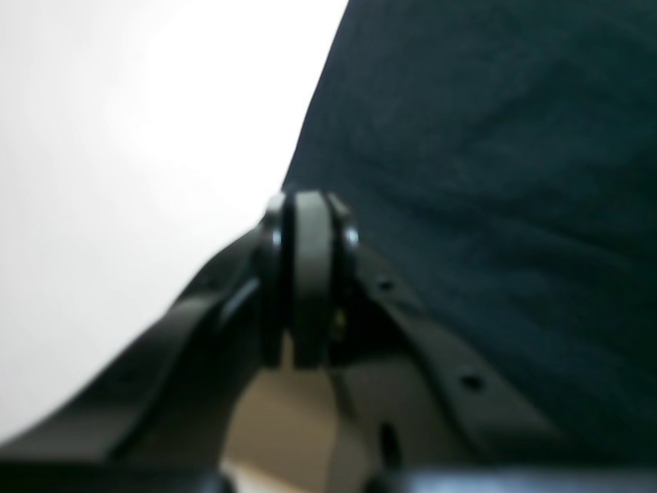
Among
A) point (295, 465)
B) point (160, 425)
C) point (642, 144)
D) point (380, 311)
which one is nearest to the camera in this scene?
point (160, 425)

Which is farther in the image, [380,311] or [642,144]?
[642,144]

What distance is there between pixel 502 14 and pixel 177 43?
0.659 feet

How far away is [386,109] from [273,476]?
0.641 feet

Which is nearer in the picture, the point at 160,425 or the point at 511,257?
the point at 160,425

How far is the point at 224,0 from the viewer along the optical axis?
9.69 inches

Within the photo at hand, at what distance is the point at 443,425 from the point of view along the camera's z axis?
60mm

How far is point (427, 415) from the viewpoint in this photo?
65mm

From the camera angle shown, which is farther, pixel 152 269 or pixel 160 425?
pixel 152 269

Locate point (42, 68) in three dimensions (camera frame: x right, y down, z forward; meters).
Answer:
(-0.159, -0.099, 0.219)

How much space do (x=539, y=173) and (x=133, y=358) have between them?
0.779 feet

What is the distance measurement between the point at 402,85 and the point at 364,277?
0.184m

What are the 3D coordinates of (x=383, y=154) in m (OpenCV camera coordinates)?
(0.029, -0.050, 0.230)

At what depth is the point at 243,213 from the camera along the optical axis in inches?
8.27

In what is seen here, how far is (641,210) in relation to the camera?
0.793 ft

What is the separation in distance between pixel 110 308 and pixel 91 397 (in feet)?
0.496

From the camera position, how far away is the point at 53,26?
227mm

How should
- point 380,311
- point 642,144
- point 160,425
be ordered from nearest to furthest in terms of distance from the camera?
point 160,425 → point 380,311 → point 642,144

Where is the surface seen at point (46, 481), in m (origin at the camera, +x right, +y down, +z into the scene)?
(-0.025, 0.021, 0.035)

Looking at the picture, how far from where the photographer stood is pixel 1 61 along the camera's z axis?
217 millimetres

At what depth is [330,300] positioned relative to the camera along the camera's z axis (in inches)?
3.97

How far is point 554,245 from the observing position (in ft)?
0.752

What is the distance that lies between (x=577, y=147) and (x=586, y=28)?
8.8 centimetres
